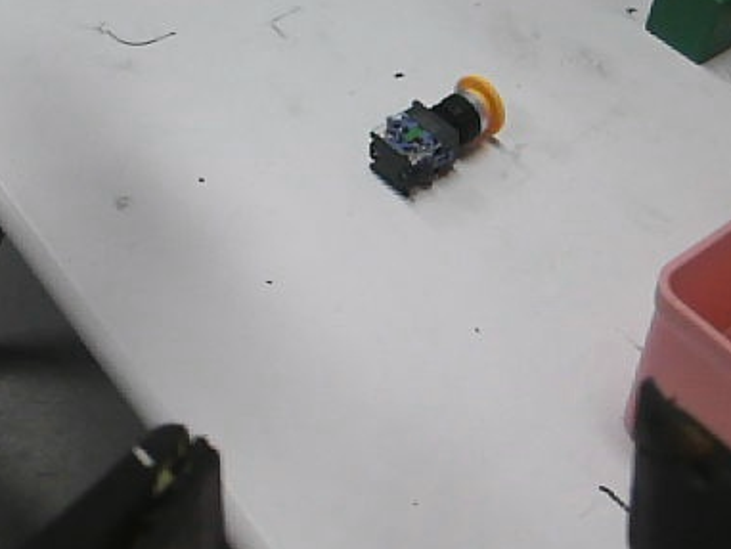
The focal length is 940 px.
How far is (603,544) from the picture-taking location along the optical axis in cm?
40.9

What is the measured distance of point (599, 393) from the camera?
455 millimetres

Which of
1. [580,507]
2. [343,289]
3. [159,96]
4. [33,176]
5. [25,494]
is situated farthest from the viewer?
[25,494]

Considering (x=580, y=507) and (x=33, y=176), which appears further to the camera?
(x=33, y=176)

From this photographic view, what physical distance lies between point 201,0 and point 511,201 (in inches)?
10.07

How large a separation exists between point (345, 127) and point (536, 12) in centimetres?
17.8

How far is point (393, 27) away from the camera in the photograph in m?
0.620

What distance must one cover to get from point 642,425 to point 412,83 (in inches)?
19.59

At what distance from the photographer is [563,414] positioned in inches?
17.61

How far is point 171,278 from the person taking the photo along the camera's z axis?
48.5 centimetres

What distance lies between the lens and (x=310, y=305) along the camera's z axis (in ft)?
1.568

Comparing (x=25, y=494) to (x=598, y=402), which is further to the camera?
(x=25, y=494)

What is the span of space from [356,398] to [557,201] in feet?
0.570

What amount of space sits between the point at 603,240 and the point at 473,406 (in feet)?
0.435

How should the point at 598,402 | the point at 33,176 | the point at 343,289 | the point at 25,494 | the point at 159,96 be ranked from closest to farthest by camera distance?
the point at 598,402 < the point at 343,289 < the point at 33,176 < the point at 159,96 < the point at 25,494

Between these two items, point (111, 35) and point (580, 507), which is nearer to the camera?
point (580, 507)

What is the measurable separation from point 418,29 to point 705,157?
0.203 m

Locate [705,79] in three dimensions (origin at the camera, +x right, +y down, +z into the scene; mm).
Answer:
(221, -127, 601)

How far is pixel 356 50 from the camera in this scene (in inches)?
23.77

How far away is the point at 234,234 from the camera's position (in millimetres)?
504

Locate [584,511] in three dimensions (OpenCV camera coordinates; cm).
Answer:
(9.6, 10.4, 41.7)

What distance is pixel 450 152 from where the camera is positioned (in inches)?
20.64

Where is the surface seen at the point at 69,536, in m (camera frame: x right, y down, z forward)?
(-0.026, 0.023, 0.088)
